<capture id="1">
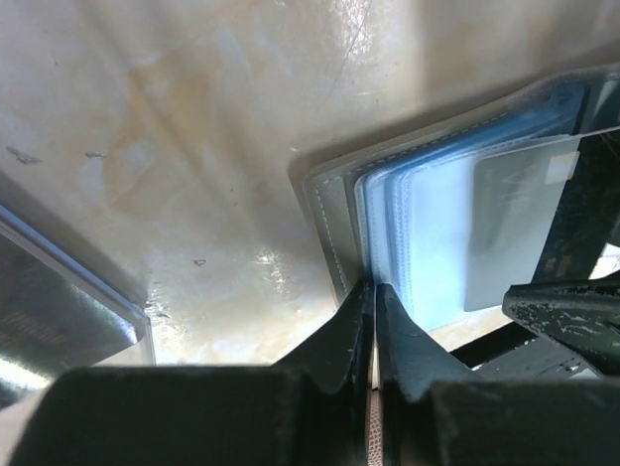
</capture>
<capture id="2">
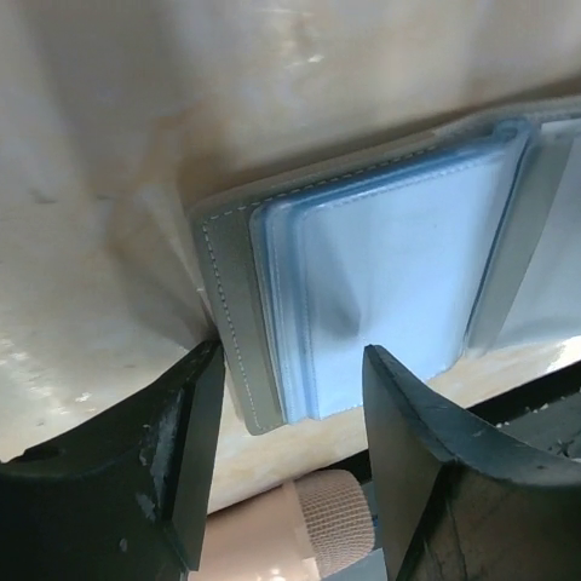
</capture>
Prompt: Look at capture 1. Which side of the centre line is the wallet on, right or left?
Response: right

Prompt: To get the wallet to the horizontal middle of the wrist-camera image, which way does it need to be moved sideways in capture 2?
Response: left

